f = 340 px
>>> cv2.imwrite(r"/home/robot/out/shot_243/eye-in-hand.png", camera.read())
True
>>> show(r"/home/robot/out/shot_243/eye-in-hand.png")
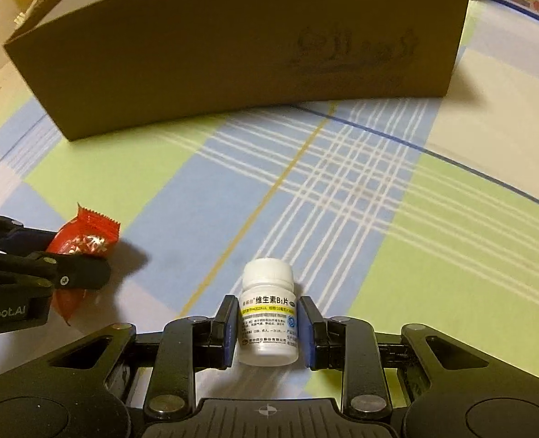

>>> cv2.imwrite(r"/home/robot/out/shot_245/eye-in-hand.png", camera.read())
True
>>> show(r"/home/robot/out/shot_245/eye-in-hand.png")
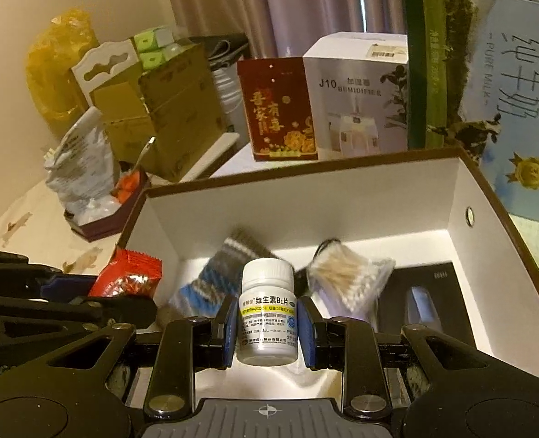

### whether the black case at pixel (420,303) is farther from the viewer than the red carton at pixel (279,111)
no

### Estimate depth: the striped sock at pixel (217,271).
36.1 cm

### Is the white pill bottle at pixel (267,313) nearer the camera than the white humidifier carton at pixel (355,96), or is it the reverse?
the white pill bottle

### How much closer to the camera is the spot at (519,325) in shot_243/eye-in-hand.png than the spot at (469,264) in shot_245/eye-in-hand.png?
16.9 cm

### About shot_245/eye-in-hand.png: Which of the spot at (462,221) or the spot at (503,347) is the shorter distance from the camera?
the spot at (503,347)

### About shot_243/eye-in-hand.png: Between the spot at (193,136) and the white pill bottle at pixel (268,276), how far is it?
15.6 cm

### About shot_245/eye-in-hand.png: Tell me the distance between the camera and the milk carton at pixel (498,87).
28.3 cm

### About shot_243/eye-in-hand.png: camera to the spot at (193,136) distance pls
25.5 cm

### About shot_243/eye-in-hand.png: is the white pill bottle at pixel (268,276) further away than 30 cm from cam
no

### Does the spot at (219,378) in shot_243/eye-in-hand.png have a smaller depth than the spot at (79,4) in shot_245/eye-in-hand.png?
yes

